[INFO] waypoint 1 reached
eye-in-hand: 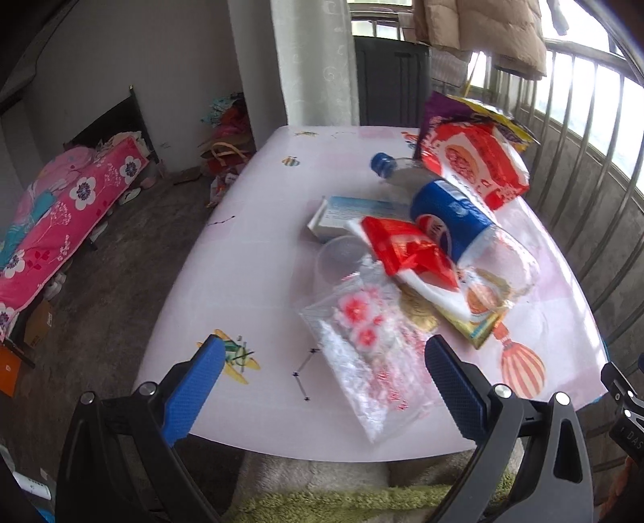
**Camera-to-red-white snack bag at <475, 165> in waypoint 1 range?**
0.294 m

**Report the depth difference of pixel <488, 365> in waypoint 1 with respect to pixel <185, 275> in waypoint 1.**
-0.107 m

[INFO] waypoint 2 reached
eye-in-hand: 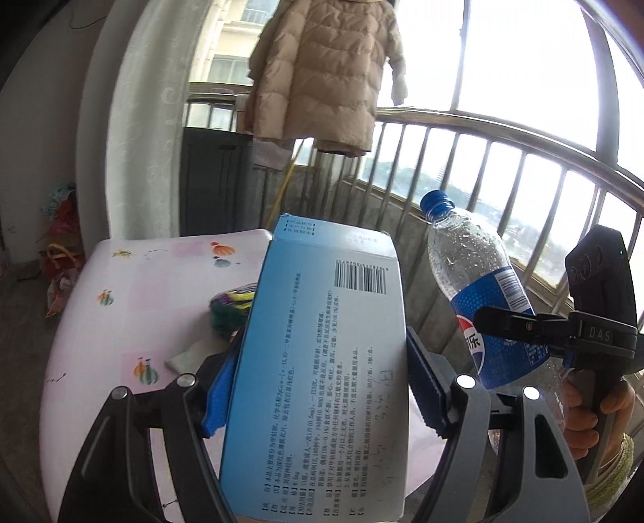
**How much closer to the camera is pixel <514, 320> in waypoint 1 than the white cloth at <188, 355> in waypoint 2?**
0.109 m

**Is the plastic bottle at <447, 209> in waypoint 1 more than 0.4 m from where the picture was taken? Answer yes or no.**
no

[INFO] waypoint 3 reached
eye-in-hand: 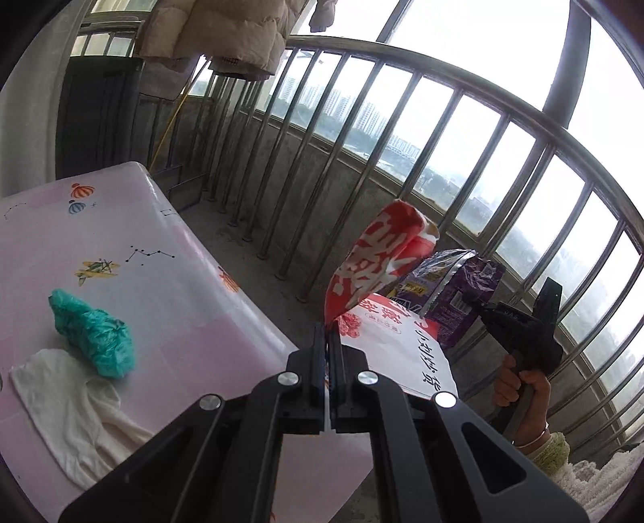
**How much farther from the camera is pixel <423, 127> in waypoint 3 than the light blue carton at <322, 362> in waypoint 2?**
0.540 m

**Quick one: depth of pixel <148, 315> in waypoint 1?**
0.862 m

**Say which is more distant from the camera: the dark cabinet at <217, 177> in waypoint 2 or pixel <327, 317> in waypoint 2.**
the dark cabinet at <217, 177> in waypoint 2

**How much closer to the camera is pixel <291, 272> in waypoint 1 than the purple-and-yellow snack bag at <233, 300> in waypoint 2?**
0.081 m

